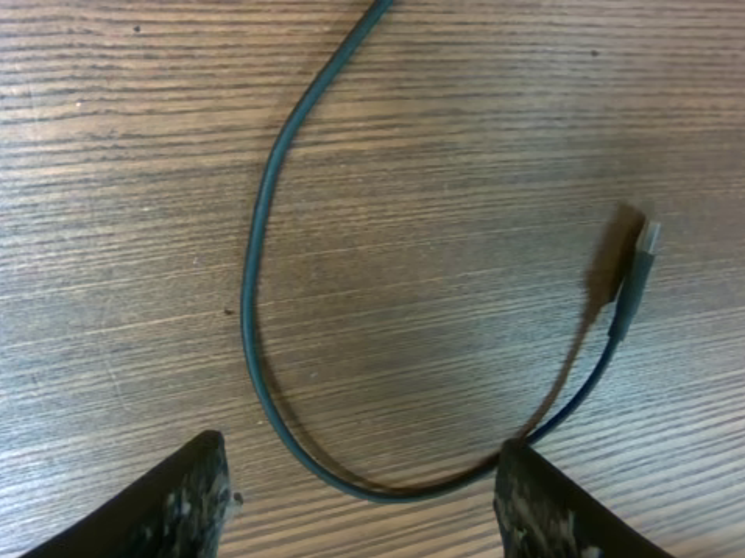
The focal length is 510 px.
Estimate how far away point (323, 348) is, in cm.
17.7
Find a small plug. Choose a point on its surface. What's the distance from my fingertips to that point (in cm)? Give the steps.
Where the fingertips would meet: at (364, 461), depth ≈ 9.5 cm
Small plug: at (636, 278), depth ≈ 20.1 cm
Ahead = object depth − fingertip depth = 20.1 − 9.5 = 10.6 cm
Right of the fingertips ≈ 10.8 cm
Down from the fingertips ≈ -3.5 cm
Distance = √(ahead² + right² + down²) = √(10.6² + 10.8² + (-3.5)²) = 15.5 cm
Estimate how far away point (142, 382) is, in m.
0.162
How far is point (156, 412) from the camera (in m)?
0.166
